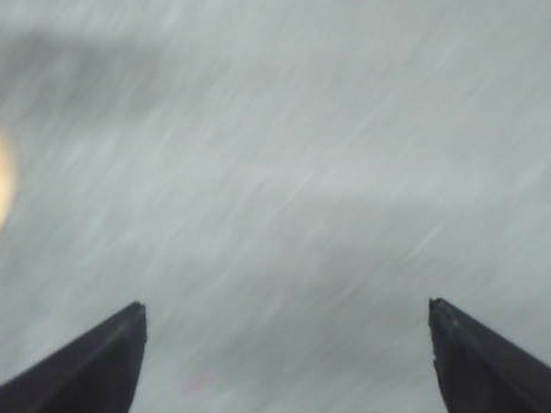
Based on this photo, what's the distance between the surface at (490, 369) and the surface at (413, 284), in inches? 8.6 in
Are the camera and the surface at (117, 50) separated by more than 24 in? Nope.
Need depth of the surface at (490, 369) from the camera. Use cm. Somewhere near 9.4 cm.
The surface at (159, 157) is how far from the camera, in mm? Estimated at 354 mm.
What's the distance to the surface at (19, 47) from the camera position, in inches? Estimated at 16.0 in.
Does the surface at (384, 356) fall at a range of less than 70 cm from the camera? Yep.
